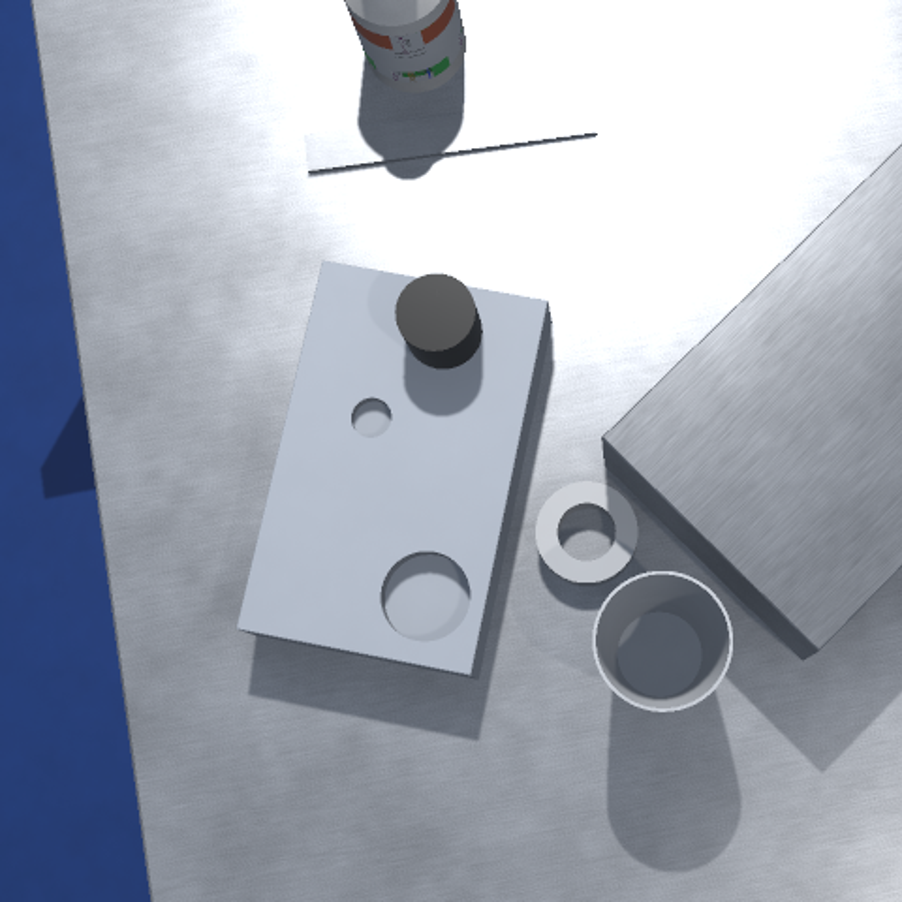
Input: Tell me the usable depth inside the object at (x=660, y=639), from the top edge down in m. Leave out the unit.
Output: 0.101
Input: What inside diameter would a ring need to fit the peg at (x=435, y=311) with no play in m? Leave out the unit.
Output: 0.042
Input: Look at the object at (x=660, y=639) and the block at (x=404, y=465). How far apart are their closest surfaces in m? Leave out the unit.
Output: 0.065
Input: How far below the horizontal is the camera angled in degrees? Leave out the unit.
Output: 77
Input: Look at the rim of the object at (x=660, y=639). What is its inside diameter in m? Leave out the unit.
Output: 0.065
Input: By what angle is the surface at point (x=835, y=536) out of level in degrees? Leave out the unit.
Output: 0
